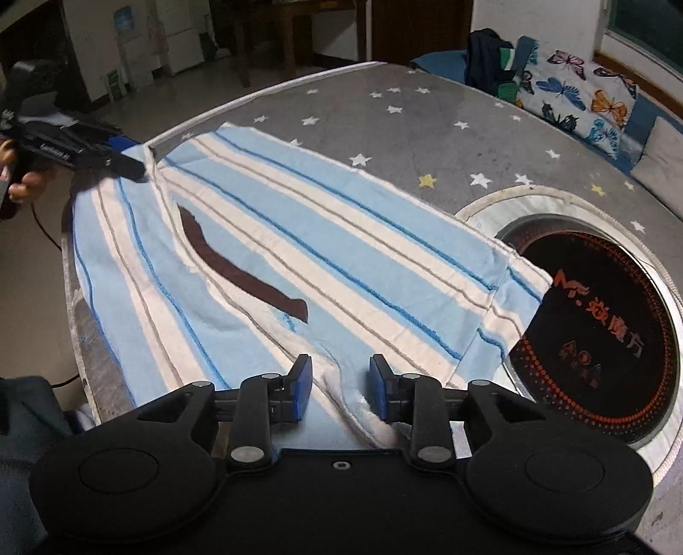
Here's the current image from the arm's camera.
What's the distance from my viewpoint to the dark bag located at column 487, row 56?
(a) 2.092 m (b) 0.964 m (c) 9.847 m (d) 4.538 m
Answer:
(b)
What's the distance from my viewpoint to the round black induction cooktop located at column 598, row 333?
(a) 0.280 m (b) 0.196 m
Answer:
(b)
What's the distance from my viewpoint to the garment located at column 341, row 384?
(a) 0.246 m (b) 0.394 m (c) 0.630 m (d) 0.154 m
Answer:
(d)
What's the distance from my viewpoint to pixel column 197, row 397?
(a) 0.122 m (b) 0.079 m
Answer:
(b)
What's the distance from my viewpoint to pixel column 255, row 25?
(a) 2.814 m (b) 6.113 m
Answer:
(a)
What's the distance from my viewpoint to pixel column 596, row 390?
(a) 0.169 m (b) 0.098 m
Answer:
(a)
